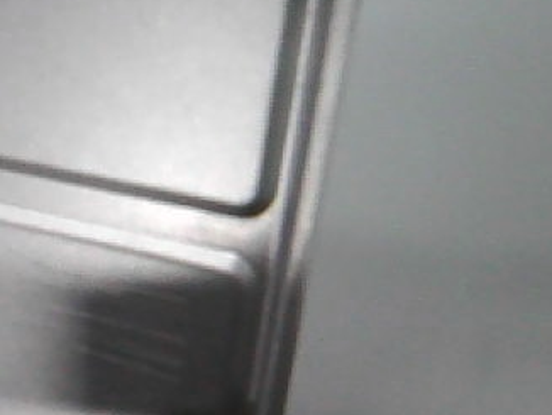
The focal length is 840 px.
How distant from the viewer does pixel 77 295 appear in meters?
0.128

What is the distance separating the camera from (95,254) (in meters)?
0.127

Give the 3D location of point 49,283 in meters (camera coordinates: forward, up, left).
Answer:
(0.129, -0.012, 0.035)

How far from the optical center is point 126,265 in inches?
4.94

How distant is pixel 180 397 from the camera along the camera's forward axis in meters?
0.127

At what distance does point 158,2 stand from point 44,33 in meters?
0.018

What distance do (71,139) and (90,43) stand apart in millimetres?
14

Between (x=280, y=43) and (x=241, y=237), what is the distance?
2.8 cm

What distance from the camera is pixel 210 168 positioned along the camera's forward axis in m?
0.123

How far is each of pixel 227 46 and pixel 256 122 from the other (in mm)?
11

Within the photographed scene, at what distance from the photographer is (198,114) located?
0.122 m

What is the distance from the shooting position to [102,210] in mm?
126

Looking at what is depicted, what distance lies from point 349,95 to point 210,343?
171 mm

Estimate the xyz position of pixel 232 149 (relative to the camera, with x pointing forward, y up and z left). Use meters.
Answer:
(0.122, 0.008, 0.006)

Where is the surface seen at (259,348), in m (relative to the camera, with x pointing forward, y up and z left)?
(0.122, -0.021, 0.002)

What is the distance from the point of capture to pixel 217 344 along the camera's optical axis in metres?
0.125

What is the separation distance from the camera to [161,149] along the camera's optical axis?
0.123 metres
